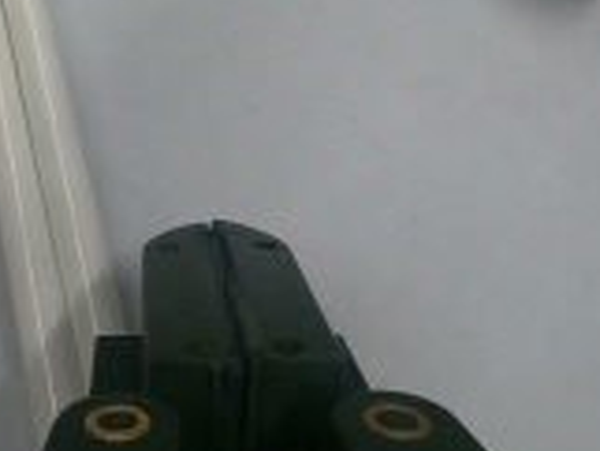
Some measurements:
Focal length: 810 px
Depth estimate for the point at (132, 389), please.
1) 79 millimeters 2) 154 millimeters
1)
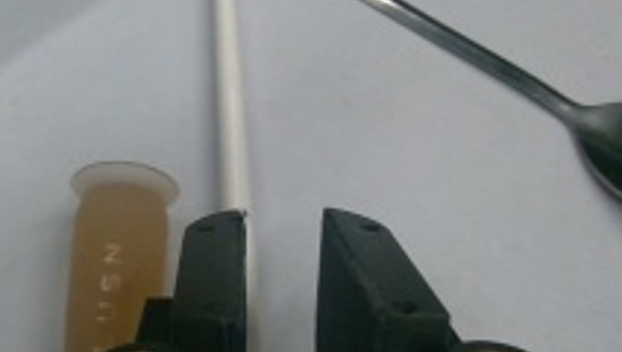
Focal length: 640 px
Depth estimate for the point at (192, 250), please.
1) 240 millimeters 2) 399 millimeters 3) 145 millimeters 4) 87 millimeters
4)
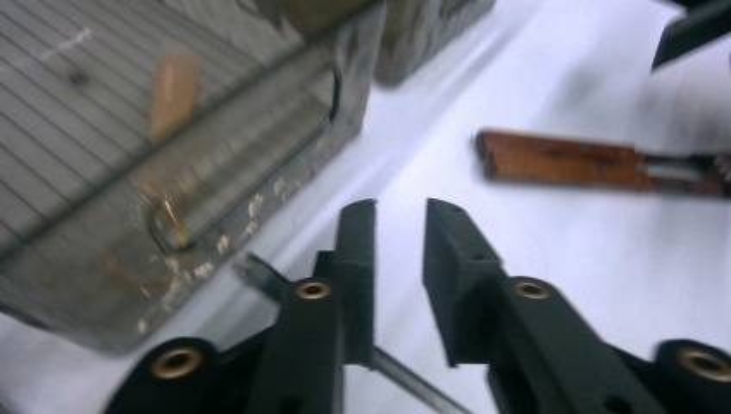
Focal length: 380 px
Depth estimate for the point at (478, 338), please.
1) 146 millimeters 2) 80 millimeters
2)
